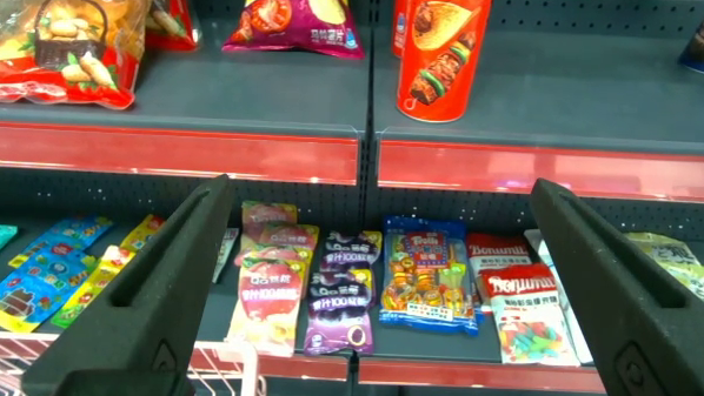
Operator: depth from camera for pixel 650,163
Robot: 13 inches.
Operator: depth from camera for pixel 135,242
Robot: 29 inches.
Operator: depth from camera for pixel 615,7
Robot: 21 inches.
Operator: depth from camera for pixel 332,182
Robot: 13 inches.
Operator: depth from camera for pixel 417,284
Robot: 26 inches.
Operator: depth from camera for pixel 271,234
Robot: 29 inches.
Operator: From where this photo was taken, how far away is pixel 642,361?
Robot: 3 inches.
